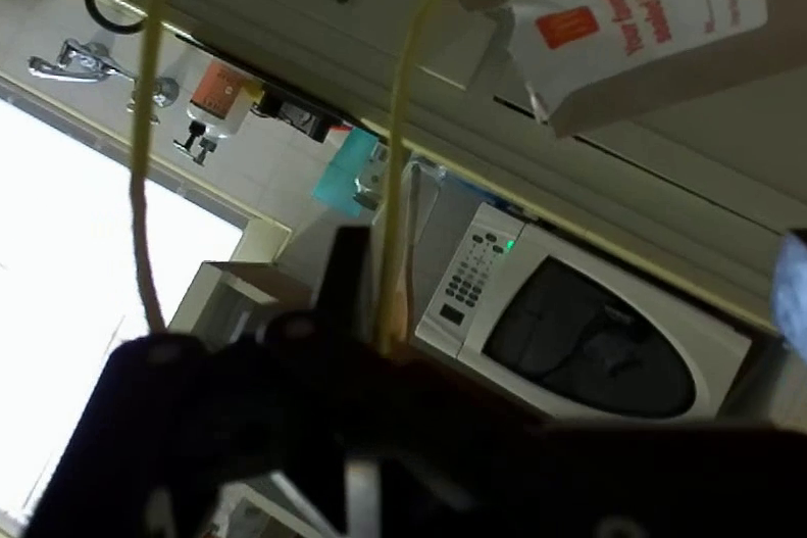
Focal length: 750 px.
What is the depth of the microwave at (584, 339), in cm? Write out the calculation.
Physical size ≈ 45.6 cm
Opposite edges: (446, 270), (718, 407)
Apparent size = √((718 - 446)² + (407 - 270)²) = 305 px
Depth = focal length × physical size / apparent size = 750 × 45.6 / 305 = 112.1 cm
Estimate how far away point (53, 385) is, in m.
1.791
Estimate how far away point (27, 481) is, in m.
1.765
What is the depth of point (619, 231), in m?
1.016
